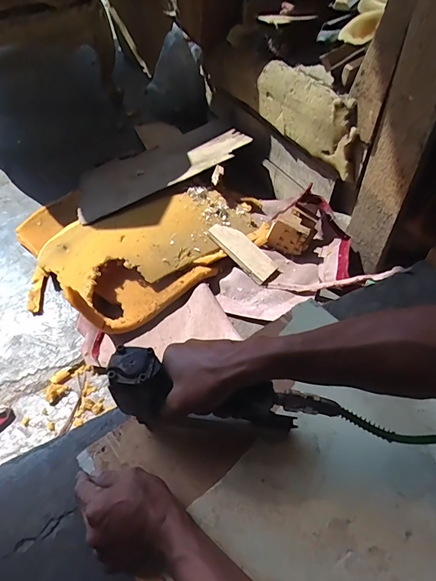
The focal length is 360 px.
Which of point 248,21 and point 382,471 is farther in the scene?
point 248,21

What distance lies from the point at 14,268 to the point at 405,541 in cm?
93.5

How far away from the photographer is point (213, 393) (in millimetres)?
347

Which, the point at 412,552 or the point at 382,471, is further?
the point at 382,471

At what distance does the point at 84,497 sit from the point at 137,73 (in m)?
1.730

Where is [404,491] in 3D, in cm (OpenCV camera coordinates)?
(21.0, 22.6, 41.0)

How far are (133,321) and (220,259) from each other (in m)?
0.247

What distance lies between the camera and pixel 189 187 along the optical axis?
0.931 metres

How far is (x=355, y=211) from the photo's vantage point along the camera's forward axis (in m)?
0.790

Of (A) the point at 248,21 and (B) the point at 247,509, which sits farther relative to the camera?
(A) the point at 248,21

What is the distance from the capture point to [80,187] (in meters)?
1.039

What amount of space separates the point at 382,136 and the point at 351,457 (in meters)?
0.542

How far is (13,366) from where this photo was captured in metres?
0.737

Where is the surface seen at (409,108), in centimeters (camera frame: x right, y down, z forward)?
(30.2, -28.6, 57.4)

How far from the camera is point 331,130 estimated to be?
722mm

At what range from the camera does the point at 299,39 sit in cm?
73.7

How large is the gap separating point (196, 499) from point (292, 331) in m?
0.264

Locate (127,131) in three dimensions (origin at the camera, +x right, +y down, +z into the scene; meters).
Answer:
(-0.317, -0.558, 1.281)

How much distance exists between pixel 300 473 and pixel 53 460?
0.331 metres

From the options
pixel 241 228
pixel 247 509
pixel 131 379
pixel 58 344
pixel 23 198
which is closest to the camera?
pixel 131 379

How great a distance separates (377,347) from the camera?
12.50 inches

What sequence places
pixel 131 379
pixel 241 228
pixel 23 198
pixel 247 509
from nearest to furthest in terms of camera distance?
pixel 131 379
pixel 247 509
pixel 241 228
pixel 23 198

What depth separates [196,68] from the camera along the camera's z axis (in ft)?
3.687
